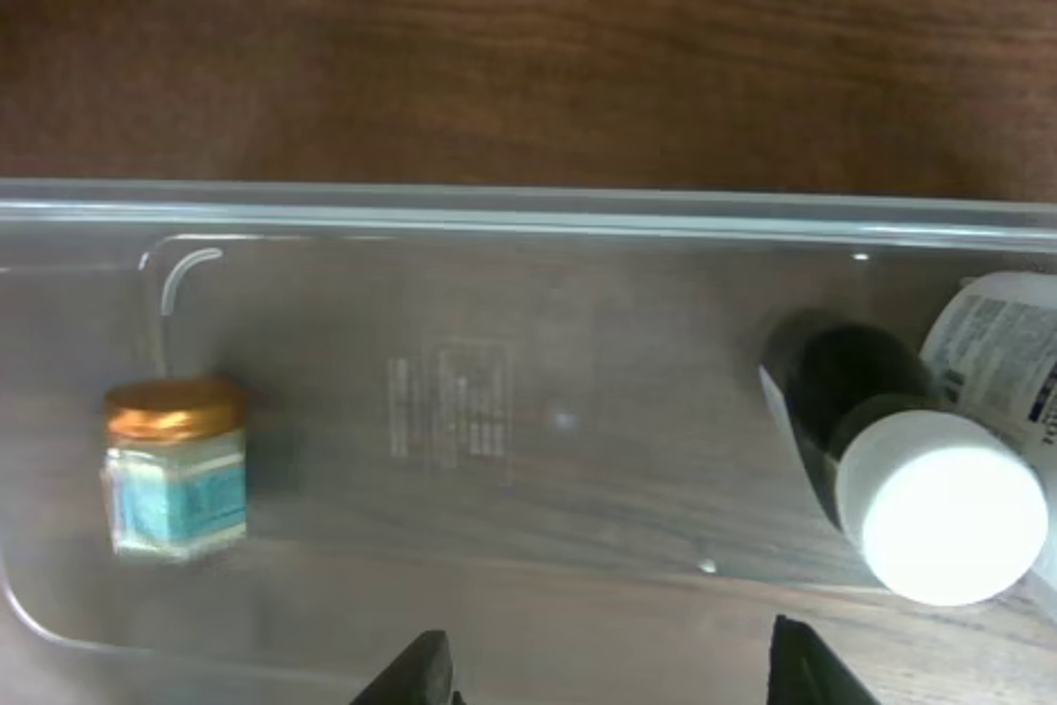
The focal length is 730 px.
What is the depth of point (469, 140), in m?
0.230
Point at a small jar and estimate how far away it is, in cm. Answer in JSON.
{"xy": [174, 483], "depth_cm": 22.1}
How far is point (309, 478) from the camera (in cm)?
26.4
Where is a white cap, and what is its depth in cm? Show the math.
Pixel: (936, 487)
Opposite edges: (874, 571), (1000, 445)
Apparent size = √((1000 − 874)² + (571 − 445)²) = 178 px
Physical size ≈ 2.9 cm
Depth = focal length × physical size / apparent size = 730 × 2.9 / 178 = 11.9 cm
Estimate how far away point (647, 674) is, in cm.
26.6
